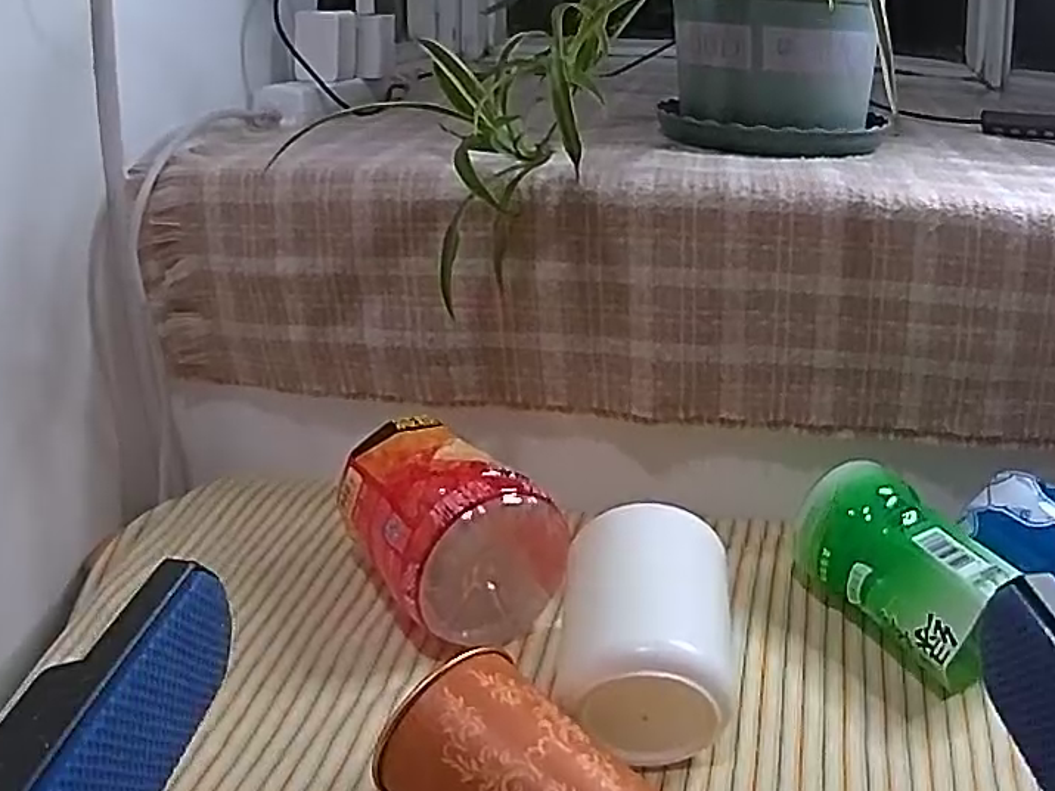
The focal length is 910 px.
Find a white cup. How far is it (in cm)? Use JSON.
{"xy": [647, 599], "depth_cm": 34.6}
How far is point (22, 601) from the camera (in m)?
0.420
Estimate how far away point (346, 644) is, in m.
0.404
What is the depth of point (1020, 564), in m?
0.391
